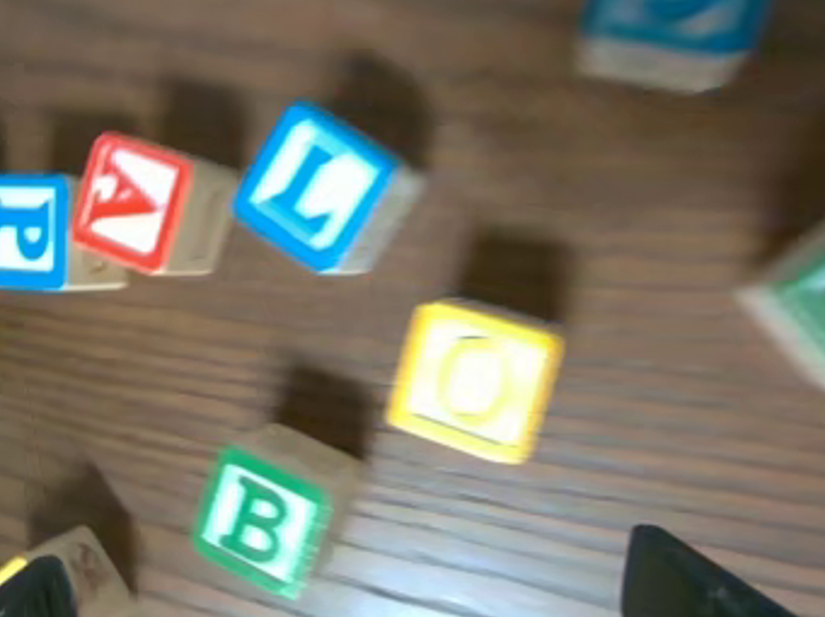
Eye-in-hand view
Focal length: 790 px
- What would you say the width of the yellow cube seen at column 482, row 354 is, in inches? Just the number.
= 1.3
- Range to the yellow cube seen at column 482, row 354, in inches? Just the number.
= 6.7
